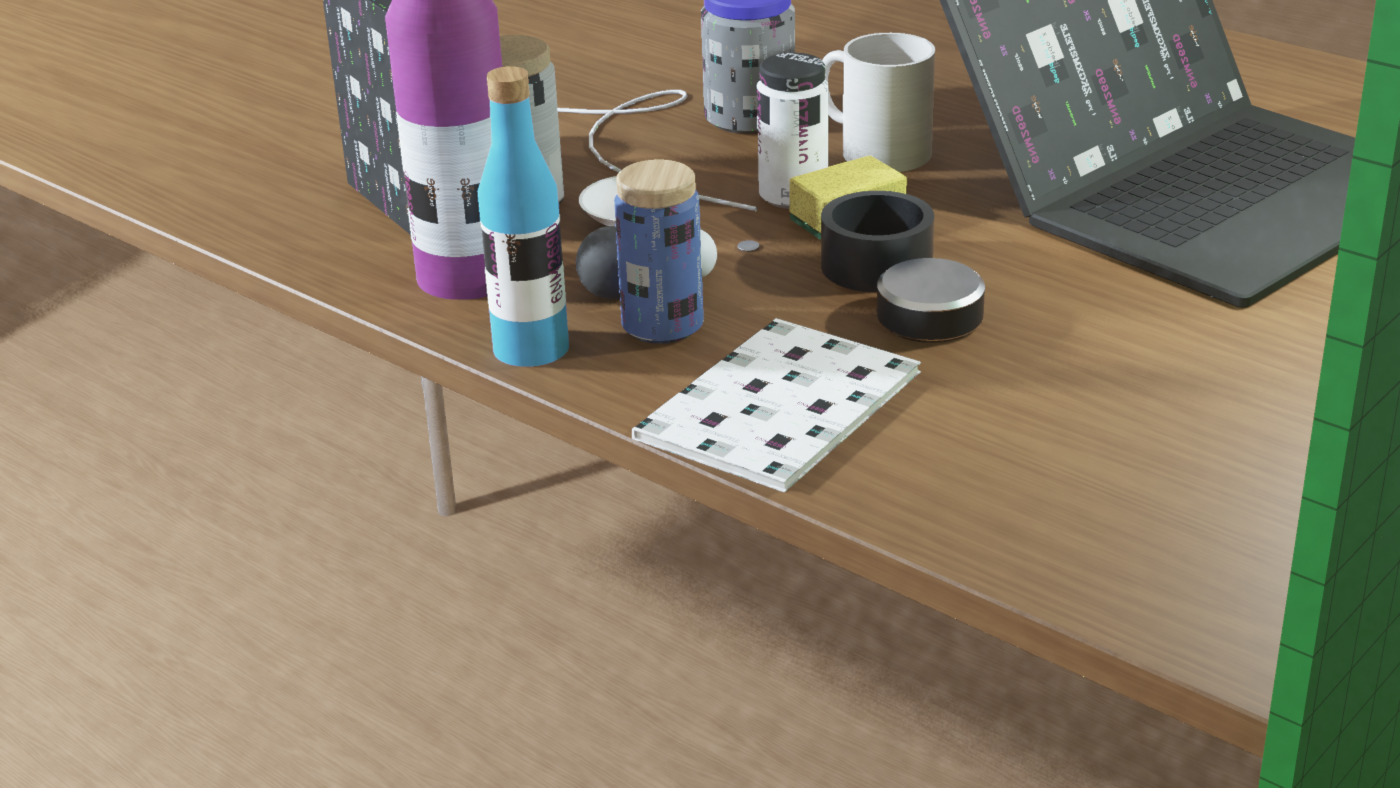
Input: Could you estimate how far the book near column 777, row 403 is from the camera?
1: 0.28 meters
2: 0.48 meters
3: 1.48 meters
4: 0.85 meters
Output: 3: 1.48 meters
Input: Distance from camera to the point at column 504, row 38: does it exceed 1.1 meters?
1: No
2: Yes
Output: 2: Yes
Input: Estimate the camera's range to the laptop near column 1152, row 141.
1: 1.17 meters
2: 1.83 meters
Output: 2: 1.83 meters
